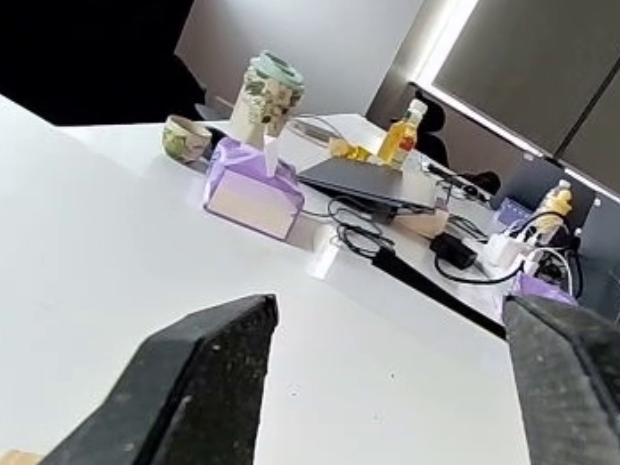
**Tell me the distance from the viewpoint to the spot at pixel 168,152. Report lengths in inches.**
around 27.8in

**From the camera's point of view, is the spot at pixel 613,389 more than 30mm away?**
yep

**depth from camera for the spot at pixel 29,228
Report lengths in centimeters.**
around 42.6cm

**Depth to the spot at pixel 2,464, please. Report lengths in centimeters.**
around 24.5cm

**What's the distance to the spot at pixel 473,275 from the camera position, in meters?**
around 0.902m

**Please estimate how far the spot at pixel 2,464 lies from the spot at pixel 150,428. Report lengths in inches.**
around 9.0in

